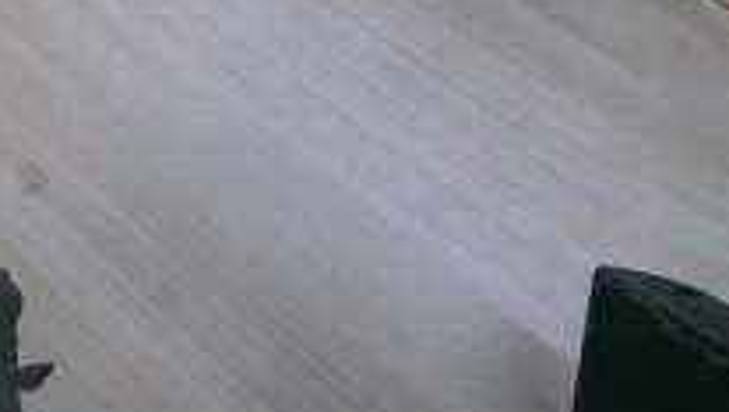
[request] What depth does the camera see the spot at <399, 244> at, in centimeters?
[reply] 13 centimeters
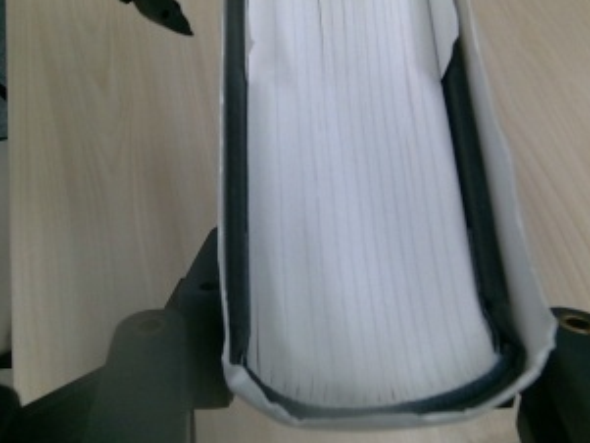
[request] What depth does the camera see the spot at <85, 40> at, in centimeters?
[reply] 34 centimeters
